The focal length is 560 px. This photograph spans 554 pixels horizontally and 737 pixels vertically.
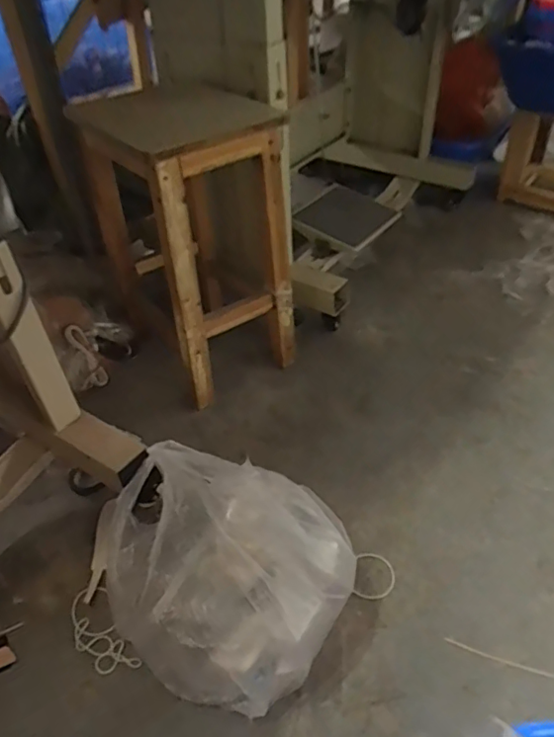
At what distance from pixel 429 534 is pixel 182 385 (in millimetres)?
513

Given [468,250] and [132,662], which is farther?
[468,250]

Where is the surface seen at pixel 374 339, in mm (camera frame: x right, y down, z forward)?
(204, -61, 1169)

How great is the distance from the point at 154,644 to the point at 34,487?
0.37 meters

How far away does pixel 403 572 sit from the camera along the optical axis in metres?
0.80

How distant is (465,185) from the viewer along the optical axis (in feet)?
5.07

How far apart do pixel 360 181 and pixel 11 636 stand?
1.36 m

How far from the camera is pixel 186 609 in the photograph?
2.204ft

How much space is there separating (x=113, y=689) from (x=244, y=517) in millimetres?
269

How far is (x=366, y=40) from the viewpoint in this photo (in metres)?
1.38

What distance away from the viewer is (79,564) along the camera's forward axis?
0.82 metres

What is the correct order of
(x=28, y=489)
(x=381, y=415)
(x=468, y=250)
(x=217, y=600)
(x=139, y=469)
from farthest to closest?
(x=468, y=250)
(x=381, y=415)
(x=28, y=489)
(x=139, y=469)
(x=217, y=600)

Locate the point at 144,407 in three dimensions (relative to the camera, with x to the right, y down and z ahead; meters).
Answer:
(-0.247, 0.073, 1.044)

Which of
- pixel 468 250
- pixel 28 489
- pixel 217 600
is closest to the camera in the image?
pixel 217 600

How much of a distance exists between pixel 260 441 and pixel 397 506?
0.873 ft

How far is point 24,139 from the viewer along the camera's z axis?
3.550ft

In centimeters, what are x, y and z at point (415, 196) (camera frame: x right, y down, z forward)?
(39.3, -49.1, 158.6)

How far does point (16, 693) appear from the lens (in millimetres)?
694

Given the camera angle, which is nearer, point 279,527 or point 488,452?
point 279,527

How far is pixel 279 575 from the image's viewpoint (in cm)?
69.1

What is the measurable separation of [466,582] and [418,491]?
15.6cm

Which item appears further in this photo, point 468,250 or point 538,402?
point 468,250

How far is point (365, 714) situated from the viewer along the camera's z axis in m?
0.66
